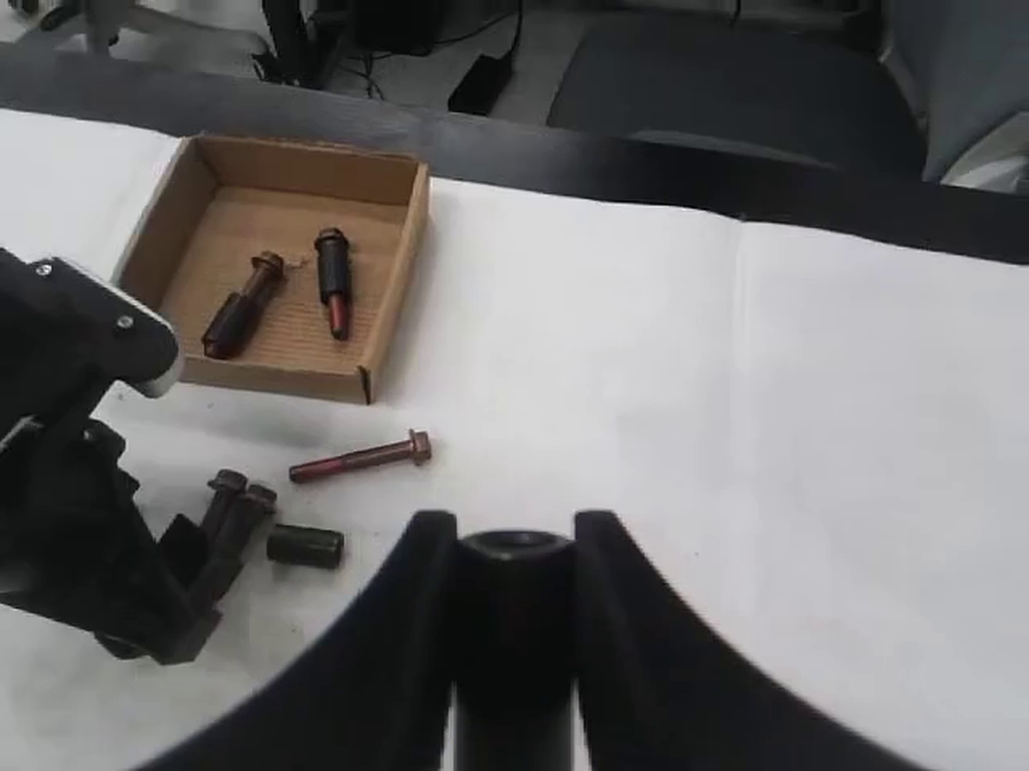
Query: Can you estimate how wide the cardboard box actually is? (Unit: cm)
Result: Around 15.7 cm across.
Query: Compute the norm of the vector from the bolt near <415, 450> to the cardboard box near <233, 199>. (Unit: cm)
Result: I'd say 22.6 cm.
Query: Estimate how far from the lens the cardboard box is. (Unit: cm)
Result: Approximately 52.1 cm.
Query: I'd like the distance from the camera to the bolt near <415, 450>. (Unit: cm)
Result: That's 41.8 cm.
